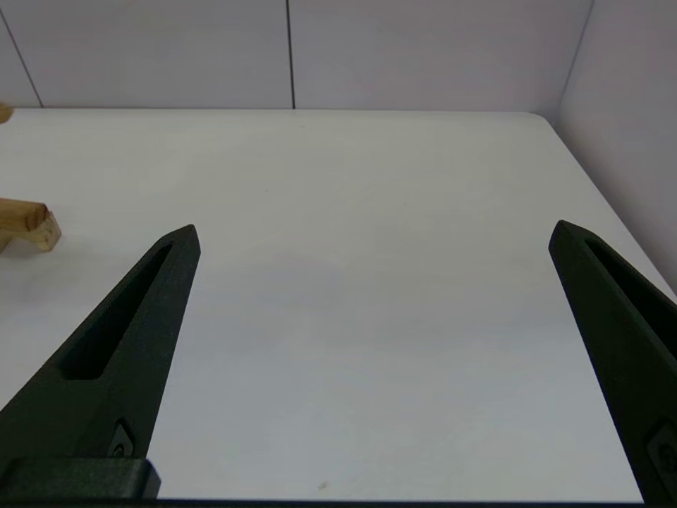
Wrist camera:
Guess how far the arch located at (20, 231) is from the lens.
=> 409 mm
The spot at pixel (594, 121) and the arch located at (20, 231): distance?
=> 660 mm
How far does the spot at pixel (260, 301) lie from the point of view of this shot?
=> 383 mm
